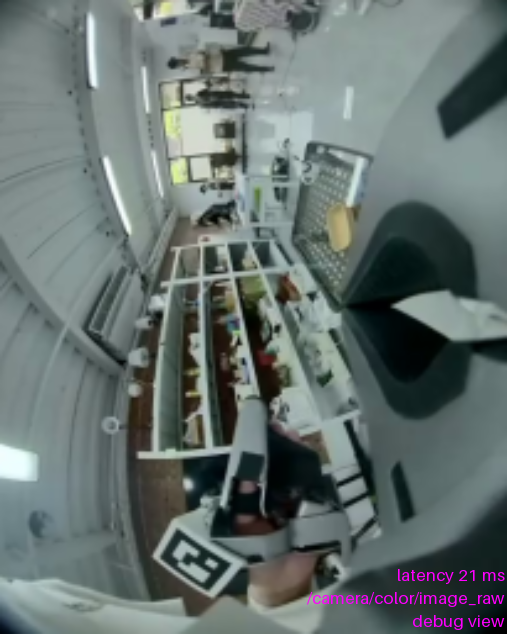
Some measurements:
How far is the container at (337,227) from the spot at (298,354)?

1.65 m

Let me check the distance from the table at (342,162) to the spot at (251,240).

2.74 m

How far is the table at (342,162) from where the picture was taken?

0.51 m

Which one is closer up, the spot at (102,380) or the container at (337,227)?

the container at (337,227)

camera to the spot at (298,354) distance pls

2.06 m

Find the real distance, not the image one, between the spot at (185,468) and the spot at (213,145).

7.33 m

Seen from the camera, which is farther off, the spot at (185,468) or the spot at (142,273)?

the spot at (142,273)

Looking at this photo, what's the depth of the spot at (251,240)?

3.10 m

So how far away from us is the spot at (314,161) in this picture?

0.65 m

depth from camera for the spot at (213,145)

4.05 m

